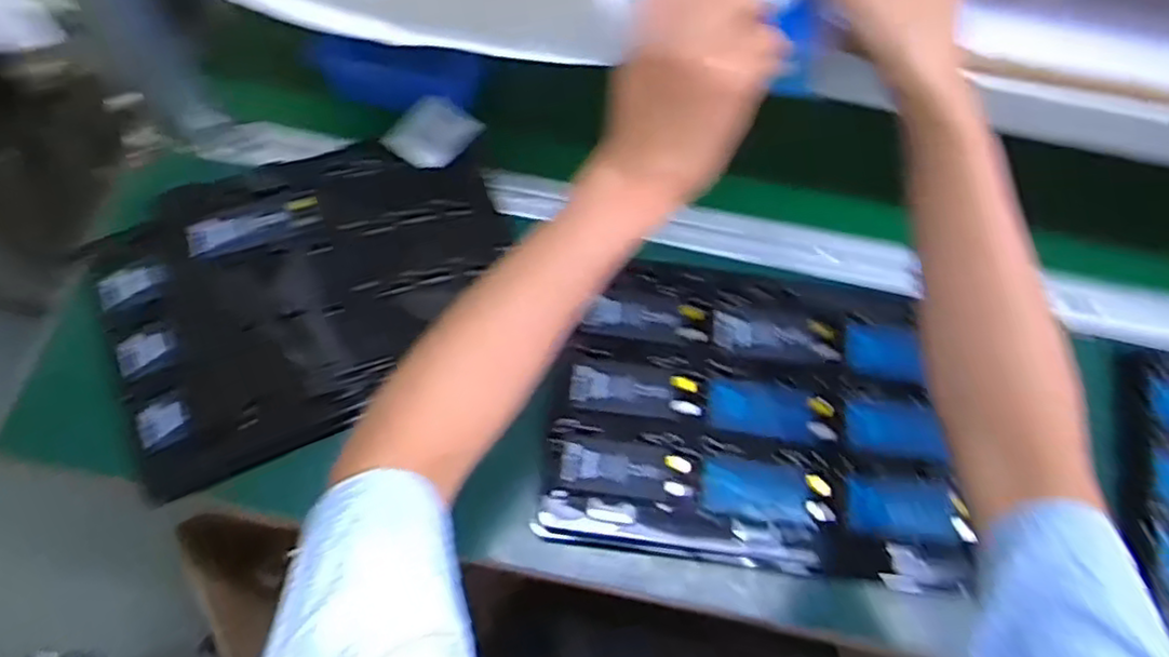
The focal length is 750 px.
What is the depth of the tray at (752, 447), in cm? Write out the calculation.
Endpoints: (543, 472), (975, 535)
True size ≈ 34.5 cm
Apparent size = √((975 - 543)² + (535 - 472)²) = 437 px
Depth = focal length × true size / apparent size = 750 × 34.5 / 437 = 59.2 cm
